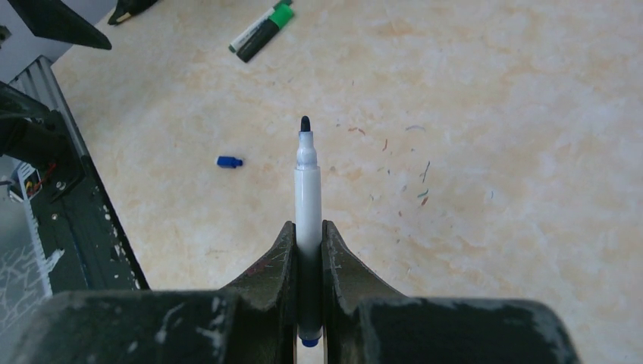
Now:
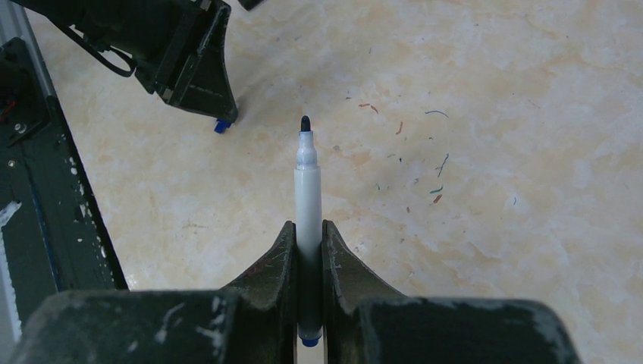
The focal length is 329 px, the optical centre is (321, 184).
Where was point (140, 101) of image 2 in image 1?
[161, 150]
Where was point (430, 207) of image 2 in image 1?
[419, 209]
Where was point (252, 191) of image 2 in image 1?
[263, 215]
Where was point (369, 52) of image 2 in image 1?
[352, 84]
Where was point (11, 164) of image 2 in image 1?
[54, 217]
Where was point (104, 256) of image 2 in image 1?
[138, 288]
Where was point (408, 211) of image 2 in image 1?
[400, 215]
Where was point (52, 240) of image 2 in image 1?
[92, 279]
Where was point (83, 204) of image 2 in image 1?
[117, 244]
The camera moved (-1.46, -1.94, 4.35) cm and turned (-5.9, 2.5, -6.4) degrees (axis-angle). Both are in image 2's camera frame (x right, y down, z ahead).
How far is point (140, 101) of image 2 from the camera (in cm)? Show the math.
In image 1: (161, 150)
Lens distortion: small
Without the rotation = (161, 150) rotated by (5.9, -2.5, 6.4) degrees = (147, 95)
Disparity in x = 147 − 140 = 7 px, too small to triangulate
Depth by eye ≈ 42.1 cm
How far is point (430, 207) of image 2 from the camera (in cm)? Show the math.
In image 1: (419, 209)
Lens distortion: small
Without the rotation = (419, 209) rotated by (5.9, -2.5, 6.4) degrees = (402, 185)
Disparity in x = 402 − 430 = -28 px
Pixels from centre = 402 − 321 = 81 px
Depth = (focal length × move right − pixels from centre × move ahead) / disparity = (329 × (-1.46) − 81 × 4.35) / (-28) = (-480.34 − 352.35) / (-28) = -832.69 / (-28) = 29.7 cm
